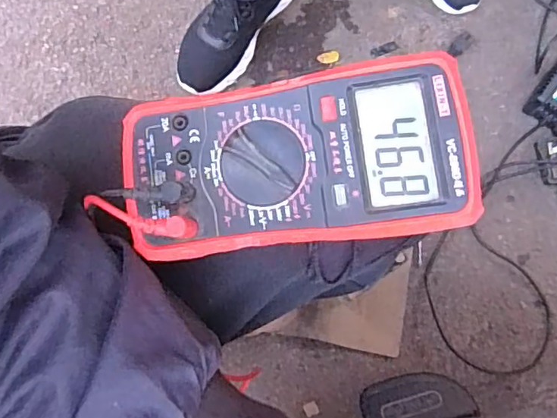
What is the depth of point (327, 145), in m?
0.27
